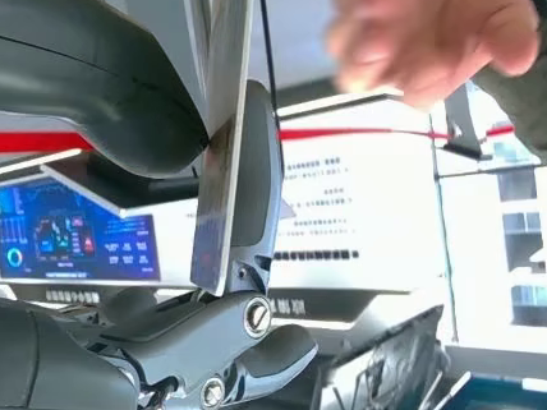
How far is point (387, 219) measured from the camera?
4.780 metres

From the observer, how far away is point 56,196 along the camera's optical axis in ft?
20.287

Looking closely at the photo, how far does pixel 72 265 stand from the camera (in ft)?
20.357

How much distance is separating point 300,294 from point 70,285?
2845 millimetres

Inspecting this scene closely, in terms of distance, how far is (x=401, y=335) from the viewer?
3036 mm

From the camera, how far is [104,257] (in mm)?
6007

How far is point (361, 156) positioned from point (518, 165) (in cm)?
132.1

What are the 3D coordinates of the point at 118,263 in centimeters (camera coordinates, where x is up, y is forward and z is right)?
(-65.2, 592.5, -172.0)

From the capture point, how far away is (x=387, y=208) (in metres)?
4.775

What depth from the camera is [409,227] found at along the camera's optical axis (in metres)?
4.793

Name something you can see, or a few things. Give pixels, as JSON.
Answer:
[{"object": "thin card", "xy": [226, 81]}]

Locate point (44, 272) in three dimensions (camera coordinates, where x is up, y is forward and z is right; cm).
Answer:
(-82.8, 639.6, -279.0)

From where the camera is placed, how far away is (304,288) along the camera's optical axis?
203.21 inches

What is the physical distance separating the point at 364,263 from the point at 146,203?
156.70 inches

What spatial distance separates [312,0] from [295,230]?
97.56 inches
